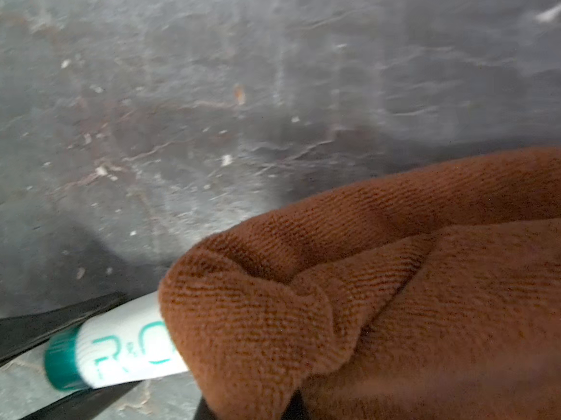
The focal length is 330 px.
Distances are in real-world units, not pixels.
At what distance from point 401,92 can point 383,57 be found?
0.043 feet

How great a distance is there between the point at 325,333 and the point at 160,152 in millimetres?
102

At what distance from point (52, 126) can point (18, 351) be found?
0.096 m

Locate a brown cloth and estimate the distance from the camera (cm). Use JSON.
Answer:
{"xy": [443, 325], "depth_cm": 9.2}

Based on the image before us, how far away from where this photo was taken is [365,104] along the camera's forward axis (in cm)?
12.2

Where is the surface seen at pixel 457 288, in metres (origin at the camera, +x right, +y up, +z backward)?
(0.048, -0.020, -0.095)

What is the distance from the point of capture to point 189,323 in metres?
0.076

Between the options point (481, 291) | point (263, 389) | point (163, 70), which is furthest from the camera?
point (163, 70)

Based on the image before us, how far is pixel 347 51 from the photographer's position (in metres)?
0.120

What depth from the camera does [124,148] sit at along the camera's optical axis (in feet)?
0.473

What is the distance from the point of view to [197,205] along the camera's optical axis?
0.142 metres

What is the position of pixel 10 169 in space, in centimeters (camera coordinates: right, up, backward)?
(-14.5, 2.0, -15.9)

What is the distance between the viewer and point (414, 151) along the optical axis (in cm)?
12.2

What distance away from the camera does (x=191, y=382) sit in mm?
162

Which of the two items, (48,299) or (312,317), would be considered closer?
(312,317)

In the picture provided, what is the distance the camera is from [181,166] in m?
0.140

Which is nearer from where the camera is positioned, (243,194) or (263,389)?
(263,389)

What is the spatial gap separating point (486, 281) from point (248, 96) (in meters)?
0.098
